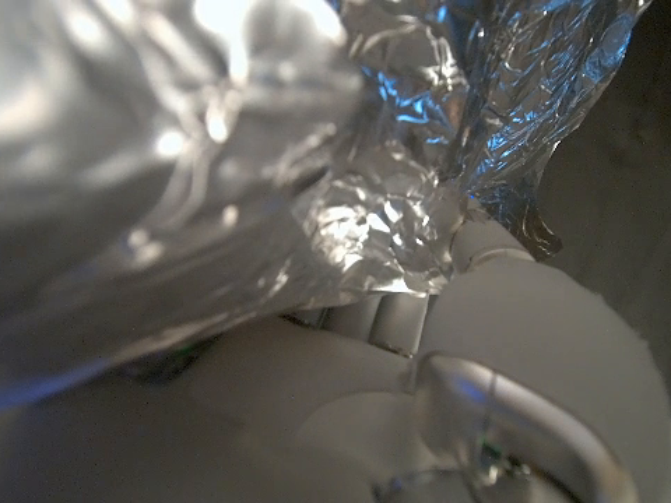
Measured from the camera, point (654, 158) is 34.4 centimetres away.
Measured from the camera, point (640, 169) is 35.2 centimetres away.
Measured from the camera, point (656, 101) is 32.2 centimetres away.
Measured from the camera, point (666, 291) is 40.6 centimetres away.
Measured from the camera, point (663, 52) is 30.5 centimetres away.
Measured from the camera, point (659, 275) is 40.0 centimetres away.
